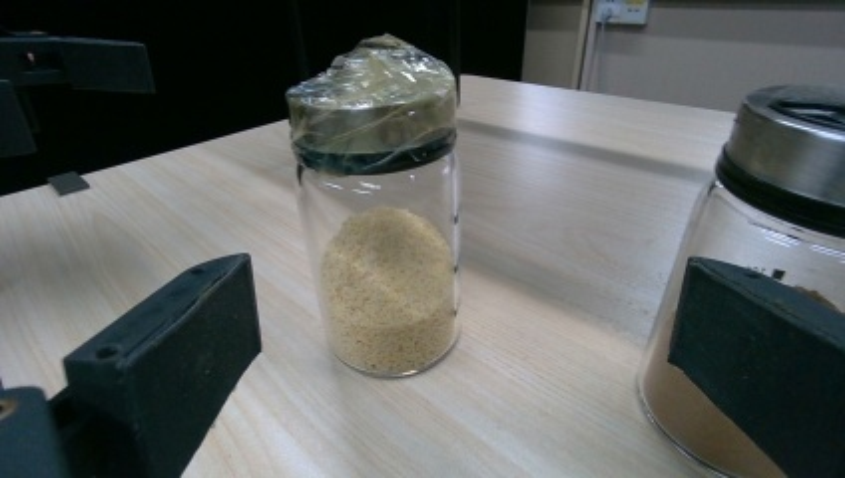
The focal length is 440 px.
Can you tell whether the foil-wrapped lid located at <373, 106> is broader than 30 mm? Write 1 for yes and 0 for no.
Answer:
1
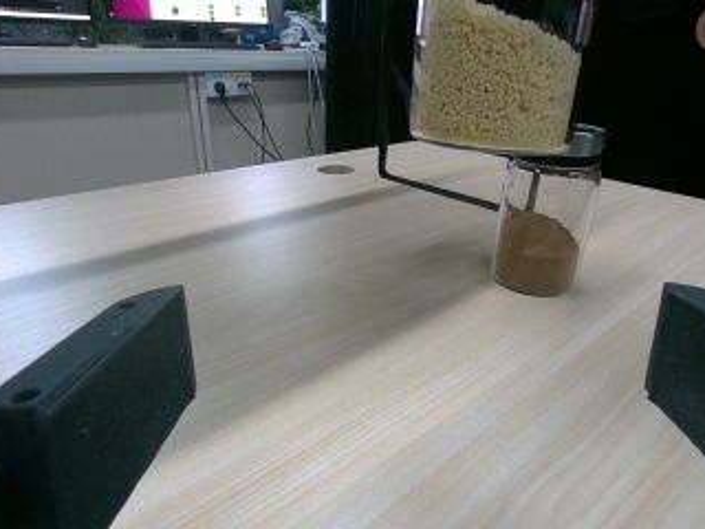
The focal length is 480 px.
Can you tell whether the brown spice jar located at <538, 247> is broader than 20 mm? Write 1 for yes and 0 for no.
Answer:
1
